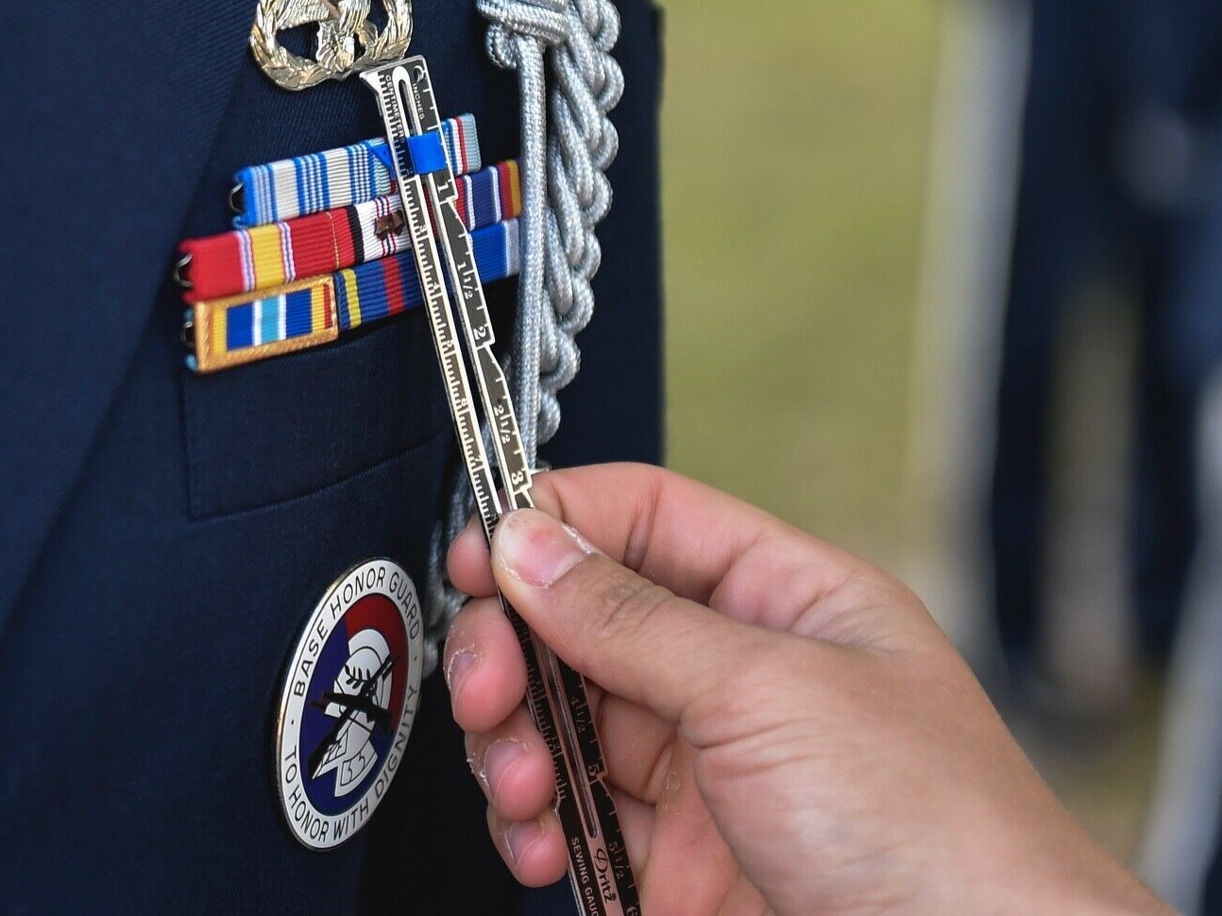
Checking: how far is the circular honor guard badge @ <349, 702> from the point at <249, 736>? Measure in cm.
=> 1.9
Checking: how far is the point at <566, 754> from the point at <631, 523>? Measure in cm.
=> 4.8
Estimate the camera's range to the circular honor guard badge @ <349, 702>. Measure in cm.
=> 38.3
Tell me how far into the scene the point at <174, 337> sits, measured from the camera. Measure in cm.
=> 35.0
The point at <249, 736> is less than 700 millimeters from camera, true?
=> yep
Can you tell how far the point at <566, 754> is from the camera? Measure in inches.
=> 15.5
